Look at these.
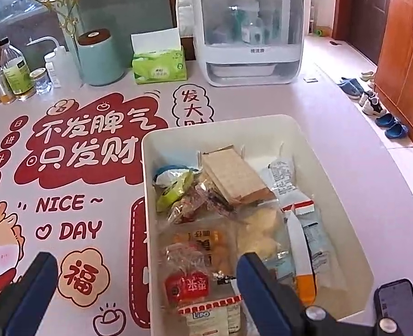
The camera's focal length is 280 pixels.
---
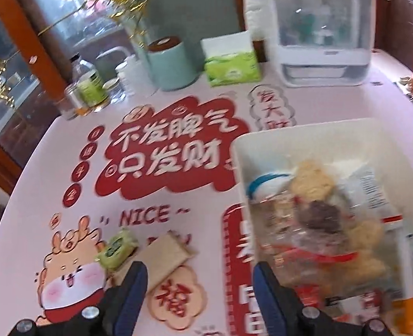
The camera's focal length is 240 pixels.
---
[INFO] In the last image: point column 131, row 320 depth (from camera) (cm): 8
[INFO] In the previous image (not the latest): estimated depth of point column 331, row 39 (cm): 279
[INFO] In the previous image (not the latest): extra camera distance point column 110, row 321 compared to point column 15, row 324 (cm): 24
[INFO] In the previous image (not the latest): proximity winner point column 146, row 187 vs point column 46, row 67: point column 146, row 187
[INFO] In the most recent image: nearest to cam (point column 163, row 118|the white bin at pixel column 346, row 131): white bin at pixel column 346, row 131
